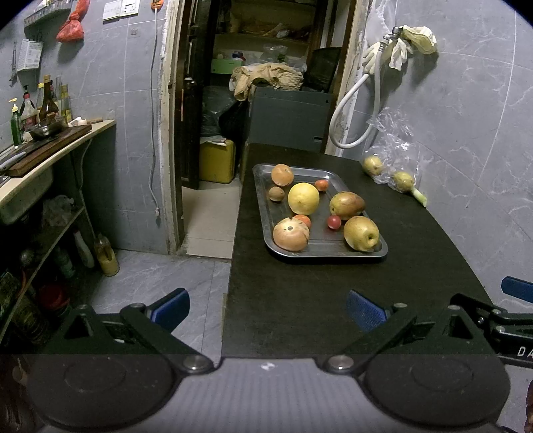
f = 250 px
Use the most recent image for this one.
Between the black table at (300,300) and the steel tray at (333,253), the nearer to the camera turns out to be the black table.
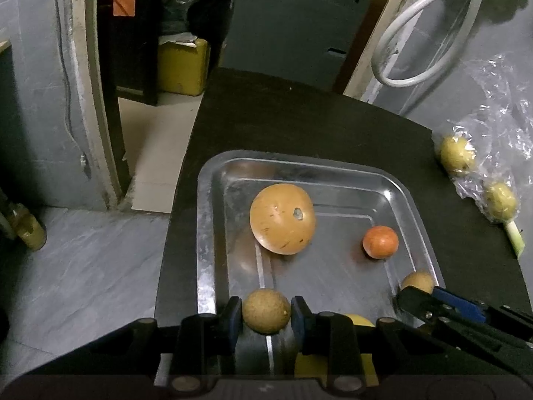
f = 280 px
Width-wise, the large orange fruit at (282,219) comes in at 45 millimetres.
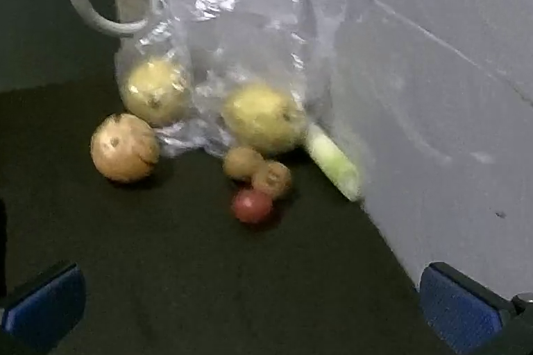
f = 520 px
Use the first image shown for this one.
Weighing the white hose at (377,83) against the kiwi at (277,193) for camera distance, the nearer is the kiwi.
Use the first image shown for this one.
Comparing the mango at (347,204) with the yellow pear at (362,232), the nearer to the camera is the yellow pear.
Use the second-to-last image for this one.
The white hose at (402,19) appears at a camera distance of 332 millimetres.
